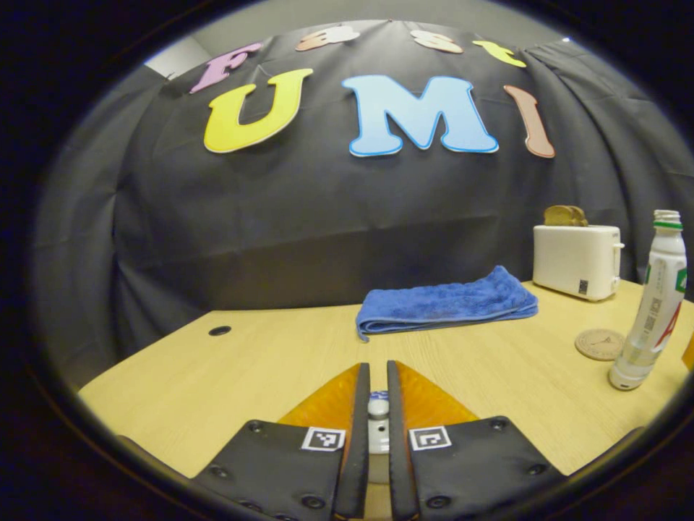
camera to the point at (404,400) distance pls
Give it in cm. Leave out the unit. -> 8.8
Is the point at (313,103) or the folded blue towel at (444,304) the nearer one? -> folded blue towel at (444,304)
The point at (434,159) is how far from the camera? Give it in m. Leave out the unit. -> 0.473
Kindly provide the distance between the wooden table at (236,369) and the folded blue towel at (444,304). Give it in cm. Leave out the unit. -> 39.3
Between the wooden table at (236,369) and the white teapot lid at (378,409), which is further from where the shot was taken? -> wooden table
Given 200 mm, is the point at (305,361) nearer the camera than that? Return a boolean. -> false
